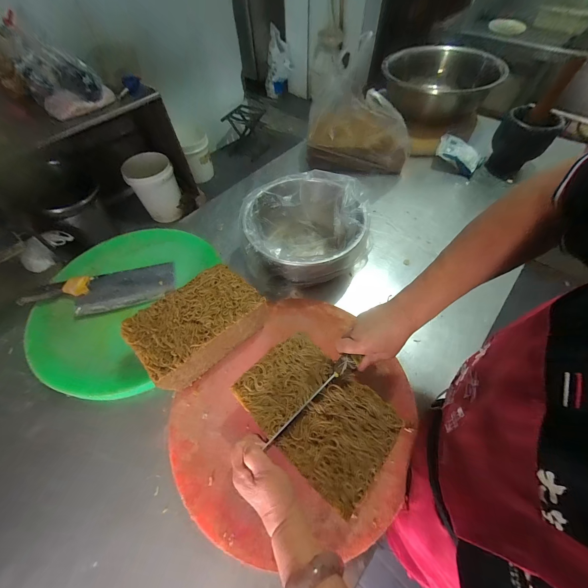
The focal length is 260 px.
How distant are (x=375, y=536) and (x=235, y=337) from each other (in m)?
0.35

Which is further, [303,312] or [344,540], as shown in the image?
[303,312]

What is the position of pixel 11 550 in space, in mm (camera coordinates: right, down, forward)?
(-399, 361, 363)

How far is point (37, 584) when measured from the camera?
0.34 meters

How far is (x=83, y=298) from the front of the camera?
0.55 meters

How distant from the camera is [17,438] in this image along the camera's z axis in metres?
0.43

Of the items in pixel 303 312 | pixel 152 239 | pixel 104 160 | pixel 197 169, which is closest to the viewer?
pixel 303 312

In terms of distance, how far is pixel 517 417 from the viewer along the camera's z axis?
16.0 centimetres

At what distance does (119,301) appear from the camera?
21.58 inches

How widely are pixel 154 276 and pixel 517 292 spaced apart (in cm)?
77.1

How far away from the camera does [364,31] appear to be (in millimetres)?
608

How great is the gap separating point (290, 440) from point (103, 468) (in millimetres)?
320

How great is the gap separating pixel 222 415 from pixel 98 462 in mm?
210

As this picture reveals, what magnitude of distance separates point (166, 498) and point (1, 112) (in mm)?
1729

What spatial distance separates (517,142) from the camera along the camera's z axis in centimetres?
70.0

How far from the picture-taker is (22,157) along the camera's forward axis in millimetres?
1233

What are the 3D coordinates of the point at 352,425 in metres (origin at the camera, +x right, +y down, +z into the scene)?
(0.079, 0.179, 0.349)

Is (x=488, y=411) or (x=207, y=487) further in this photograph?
(x=207, y=487)

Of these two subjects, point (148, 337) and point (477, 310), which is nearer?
point (148, 337)

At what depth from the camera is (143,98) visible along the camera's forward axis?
133.6cm

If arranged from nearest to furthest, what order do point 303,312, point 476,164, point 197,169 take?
point 303,312
point 476,164
point 197,169

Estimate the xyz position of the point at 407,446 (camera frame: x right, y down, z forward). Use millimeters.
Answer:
(176, 234, 397)

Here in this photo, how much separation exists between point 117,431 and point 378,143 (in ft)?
2.82
